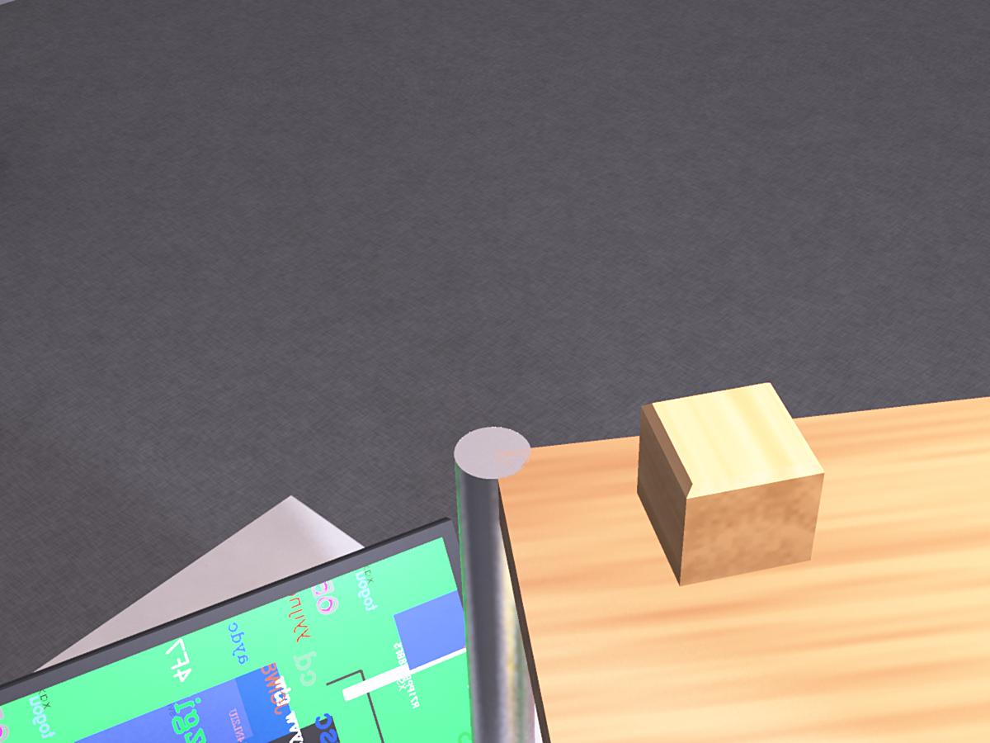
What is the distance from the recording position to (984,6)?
3.291 m

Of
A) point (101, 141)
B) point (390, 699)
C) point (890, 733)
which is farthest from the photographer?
point (101, 141)

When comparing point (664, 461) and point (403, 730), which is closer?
point (664, 461)

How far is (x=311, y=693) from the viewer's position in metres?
0.835

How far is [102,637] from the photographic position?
1.044 m

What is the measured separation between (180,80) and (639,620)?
9.966 feet

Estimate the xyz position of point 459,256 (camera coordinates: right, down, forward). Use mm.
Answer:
(-64, -205, 2564)

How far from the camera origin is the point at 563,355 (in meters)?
2.336

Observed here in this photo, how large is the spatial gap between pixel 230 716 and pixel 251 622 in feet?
0.179

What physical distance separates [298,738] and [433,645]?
0.314 feet

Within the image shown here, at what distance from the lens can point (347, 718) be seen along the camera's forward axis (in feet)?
2.771

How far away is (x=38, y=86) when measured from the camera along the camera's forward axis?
3.109 meters

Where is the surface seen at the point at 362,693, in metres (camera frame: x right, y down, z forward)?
(-0.078, 0.190, 0.847)

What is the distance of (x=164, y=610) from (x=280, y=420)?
117.4cm

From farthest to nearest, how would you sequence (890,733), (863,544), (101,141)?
(101,141) > (863,544) > (890,733)

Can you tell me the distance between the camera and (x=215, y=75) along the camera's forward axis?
3126 millimetres

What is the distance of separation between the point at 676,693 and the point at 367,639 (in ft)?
2.101

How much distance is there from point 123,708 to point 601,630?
24.46 inches

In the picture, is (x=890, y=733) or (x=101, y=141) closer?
(x=890, y=733)

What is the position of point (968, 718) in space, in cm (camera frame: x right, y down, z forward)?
(7.2, 5.3, 21.8)

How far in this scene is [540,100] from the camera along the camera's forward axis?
300.2 cm

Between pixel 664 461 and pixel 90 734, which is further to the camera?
pixel 90 734

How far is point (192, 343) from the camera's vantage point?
238.8cm
